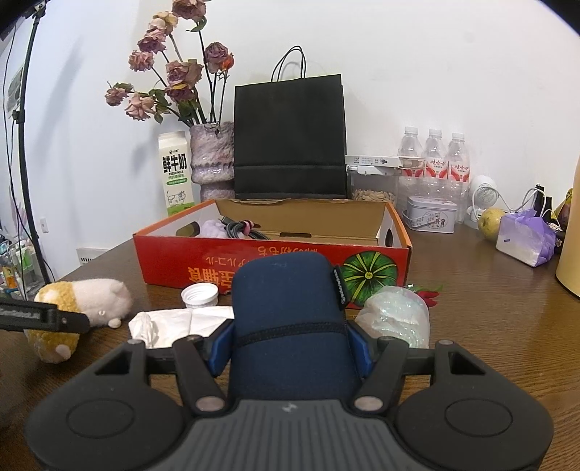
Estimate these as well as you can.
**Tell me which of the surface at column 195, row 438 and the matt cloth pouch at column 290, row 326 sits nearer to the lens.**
The surface at column 195, row 438

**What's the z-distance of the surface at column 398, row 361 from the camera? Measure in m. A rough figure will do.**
0.08m

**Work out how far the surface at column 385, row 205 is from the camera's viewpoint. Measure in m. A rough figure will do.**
0.42m

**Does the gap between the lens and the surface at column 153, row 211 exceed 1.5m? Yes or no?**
No

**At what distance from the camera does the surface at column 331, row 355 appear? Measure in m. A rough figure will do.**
0.11m

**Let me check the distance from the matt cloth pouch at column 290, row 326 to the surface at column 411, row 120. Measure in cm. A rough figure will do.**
63cm

